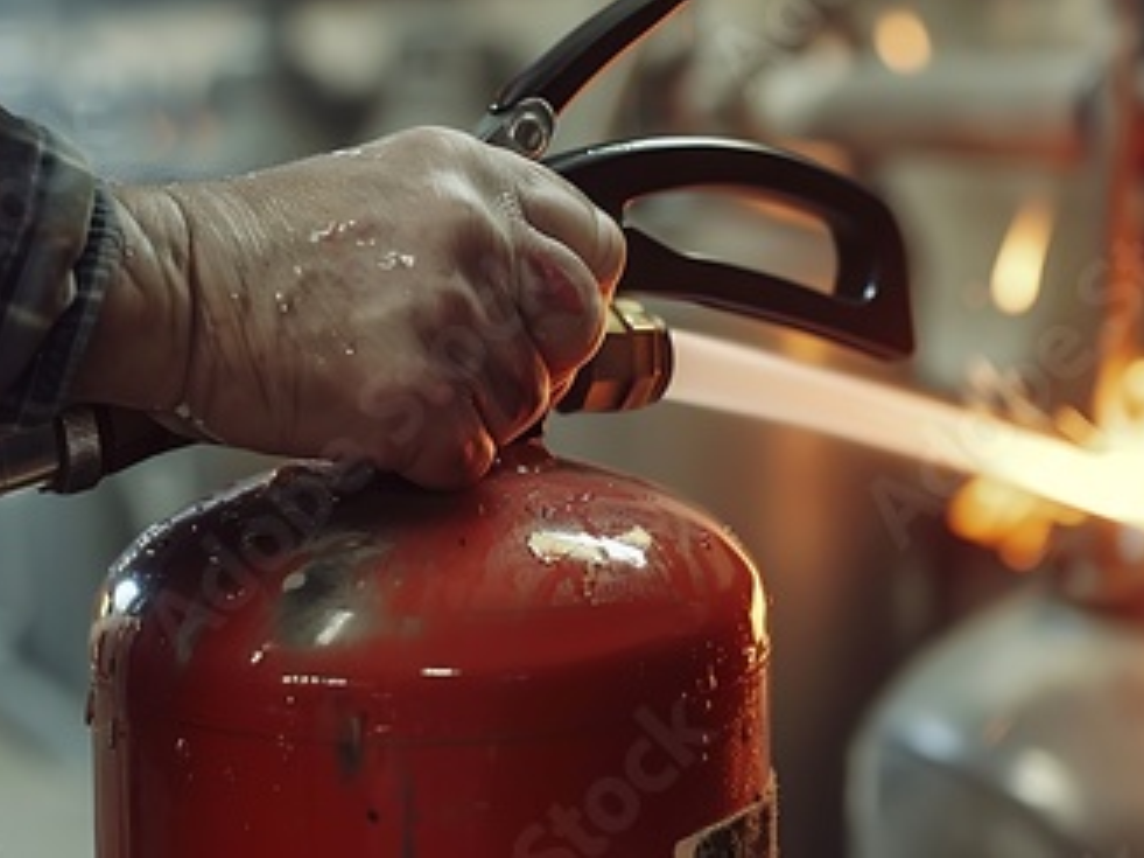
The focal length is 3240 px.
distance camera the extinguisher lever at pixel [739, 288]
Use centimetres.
86.8 cm.
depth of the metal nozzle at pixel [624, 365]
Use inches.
33.5 in.
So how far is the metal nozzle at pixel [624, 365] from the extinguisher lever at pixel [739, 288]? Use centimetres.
4.2 cm.
